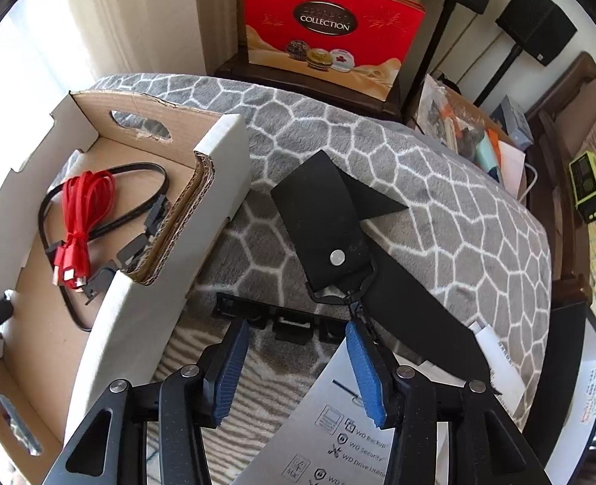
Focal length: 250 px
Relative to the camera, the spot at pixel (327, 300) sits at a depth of 13 cm.
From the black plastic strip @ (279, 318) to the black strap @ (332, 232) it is 5 cm.
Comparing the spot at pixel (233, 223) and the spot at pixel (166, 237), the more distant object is the spot at pixel (233, 223).
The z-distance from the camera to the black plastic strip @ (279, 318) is 13 cm.
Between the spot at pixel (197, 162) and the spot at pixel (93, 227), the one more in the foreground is the spot at pixel (197, 162).
